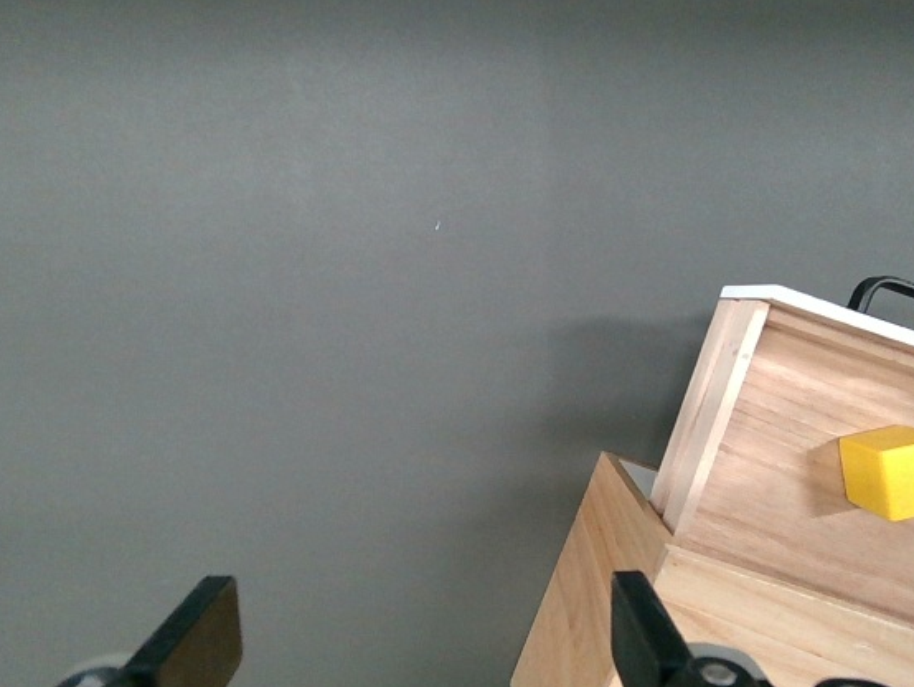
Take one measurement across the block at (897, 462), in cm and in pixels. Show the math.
True size ≈ 6.4 cm
Opposite edges: (892, 427), (906, 518)
Apparent size = √((906 − 892)² + (518 − 427)²) = 92 px
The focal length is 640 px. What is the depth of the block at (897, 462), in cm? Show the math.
Distance = focal length × true size ÷ apparent size = 640 × 6.4 ÷ 92 = 44.5 cm
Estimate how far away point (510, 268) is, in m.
0.568
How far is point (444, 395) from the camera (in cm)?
59.0
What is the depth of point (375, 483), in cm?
60.7
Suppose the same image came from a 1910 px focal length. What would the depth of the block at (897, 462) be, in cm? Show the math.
Distance = focal length × true size ÷ apparent size = 1910 × 6.4 ÷ 92 = 132.9 cm
